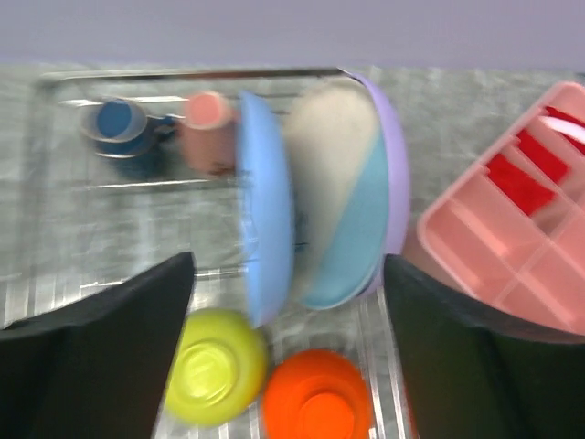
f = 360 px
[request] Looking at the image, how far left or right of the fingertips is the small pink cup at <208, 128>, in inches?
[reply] left 3.2 in
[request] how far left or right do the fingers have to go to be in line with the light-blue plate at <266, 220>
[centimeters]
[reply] left 1.6 cm
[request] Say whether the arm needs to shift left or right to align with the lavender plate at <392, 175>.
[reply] right
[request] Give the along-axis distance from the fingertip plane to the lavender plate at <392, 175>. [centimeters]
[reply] around 9.3 cm
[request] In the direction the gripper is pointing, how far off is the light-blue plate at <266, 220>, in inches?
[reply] around 2.5 in
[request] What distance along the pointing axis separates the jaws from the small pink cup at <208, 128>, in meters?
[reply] around 0.197 m
